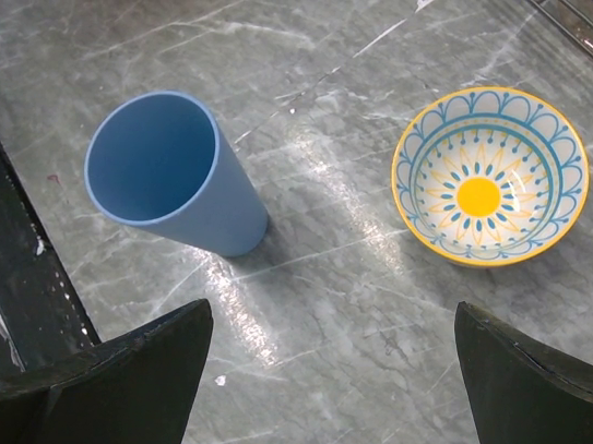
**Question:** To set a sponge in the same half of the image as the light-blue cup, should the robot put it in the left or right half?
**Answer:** Left

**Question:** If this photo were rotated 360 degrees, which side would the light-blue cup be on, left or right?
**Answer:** Left

